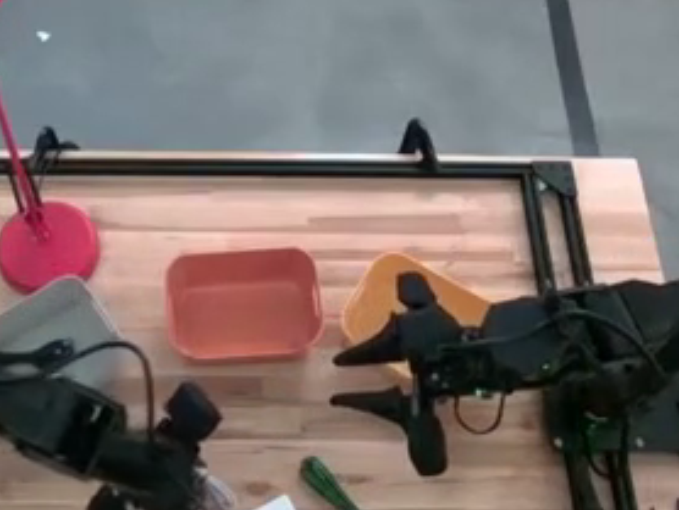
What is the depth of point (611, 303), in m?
0.660
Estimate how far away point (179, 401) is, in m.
0.847
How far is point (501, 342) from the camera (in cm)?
61.0
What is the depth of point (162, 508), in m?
0.793
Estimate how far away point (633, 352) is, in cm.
64.6
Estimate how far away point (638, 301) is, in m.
0.662
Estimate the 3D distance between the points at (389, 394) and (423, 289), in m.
0.110
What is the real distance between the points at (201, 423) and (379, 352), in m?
0.208
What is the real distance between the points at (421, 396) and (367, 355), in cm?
7.5
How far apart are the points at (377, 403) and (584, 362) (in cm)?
17.8
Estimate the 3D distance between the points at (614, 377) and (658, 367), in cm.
27.7
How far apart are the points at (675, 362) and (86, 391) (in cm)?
63.3
